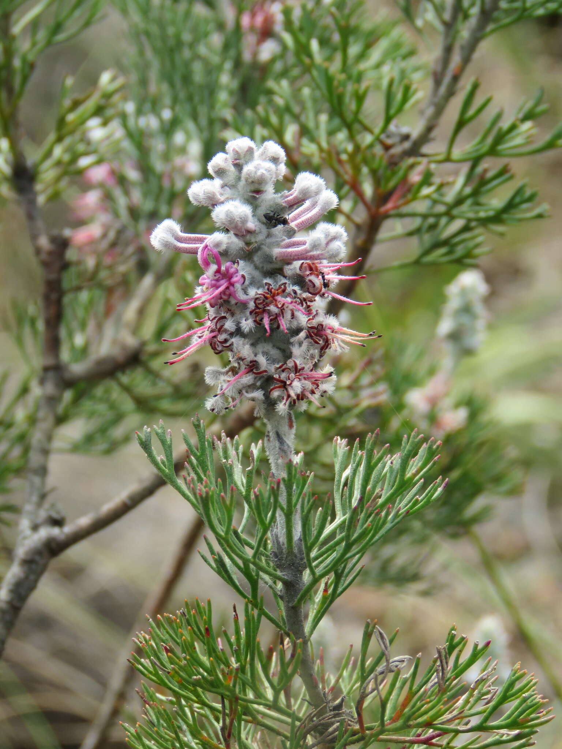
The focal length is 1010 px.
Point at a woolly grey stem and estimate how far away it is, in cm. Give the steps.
Position in the image: (295, 553)
Opposite edges: (270, 403), (315, 708)
Span in the image = sqrt((315 - 270)^2 + (708 - 403)^2) = 308 px
Real span ≈ 5.1 cm
Distance = focal length * real span / span in the image = 1010 * 5.1 / 308 = 16.7 cm
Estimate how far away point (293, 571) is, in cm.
16.6
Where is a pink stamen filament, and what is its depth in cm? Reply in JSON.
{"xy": [201, 299], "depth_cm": 16.5}
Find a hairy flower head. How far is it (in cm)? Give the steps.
Position in the image: (263, 279)
Opposite edges: (247, 138), (278, 412)
Span in the image = sqrt((278 - 247)^2 + (412 - 138)^2) = 276 px
Real span ≈ 4.6 cm
Distance = focal length * real span / span in the image = 1010 * 4.6 / 276 = 16.8 cm
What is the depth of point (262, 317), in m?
0.162
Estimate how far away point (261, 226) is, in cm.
16.6
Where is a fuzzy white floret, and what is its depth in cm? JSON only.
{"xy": [235, 217], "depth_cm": 16.1}
